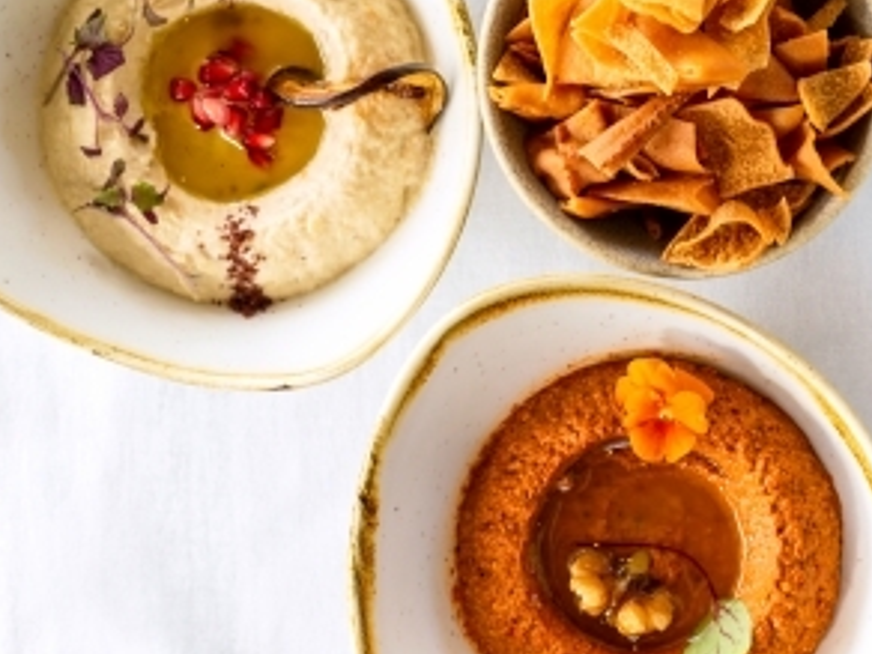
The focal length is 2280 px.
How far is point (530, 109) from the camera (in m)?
0.686
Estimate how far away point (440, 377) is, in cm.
71.0
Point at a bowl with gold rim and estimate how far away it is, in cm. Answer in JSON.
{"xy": [586, 494], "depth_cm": 76.2}
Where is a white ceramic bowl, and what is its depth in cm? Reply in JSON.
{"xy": [509, 374], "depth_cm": 72.9}
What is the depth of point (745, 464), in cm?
72.6
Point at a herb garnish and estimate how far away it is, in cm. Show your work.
Location: (91, 70)
Edges: (85, 22), (103, 150)
Span in pixels = sqrt((103 - 85)**2 + (150 - 22)**2) = 129 px
True span ~ 4.2 cm
Distance from the camera = focal length * true span / span in pixels = 2280 * 4.2 / 129 = 74.2 cm
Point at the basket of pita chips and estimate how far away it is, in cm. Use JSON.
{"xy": [685, 70], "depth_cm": 67.3}
